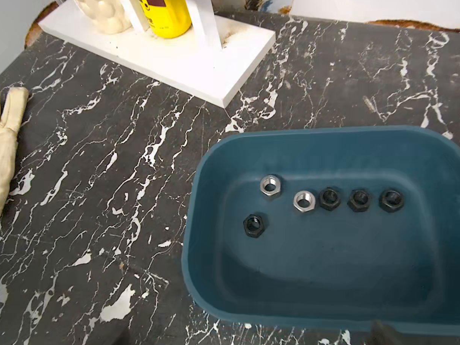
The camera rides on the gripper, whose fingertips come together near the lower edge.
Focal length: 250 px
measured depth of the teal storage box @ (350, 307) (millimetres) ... 236
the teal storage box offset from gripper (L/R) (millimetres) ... right 91
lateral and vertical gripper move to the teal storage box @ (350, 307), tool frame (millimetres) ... right 91 / down 107
